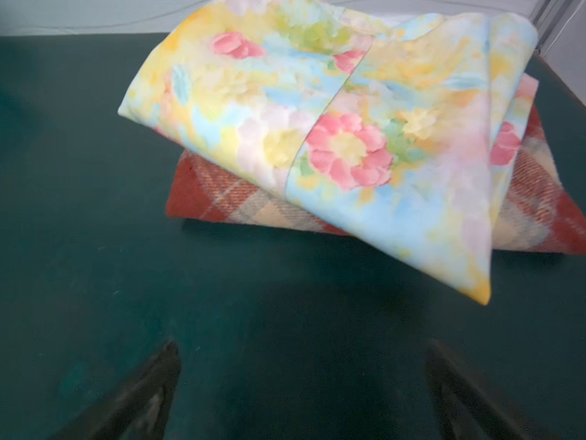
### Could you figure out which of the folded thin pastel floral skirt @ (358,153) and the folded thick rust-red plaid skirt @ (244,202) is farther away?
The folded thick rust-red plaid skirt.

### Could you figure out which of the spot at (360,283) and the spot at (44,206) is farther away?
The spot at (44,206).

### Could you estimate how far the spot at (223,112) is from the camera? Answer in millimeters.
Depth: 138 mm.

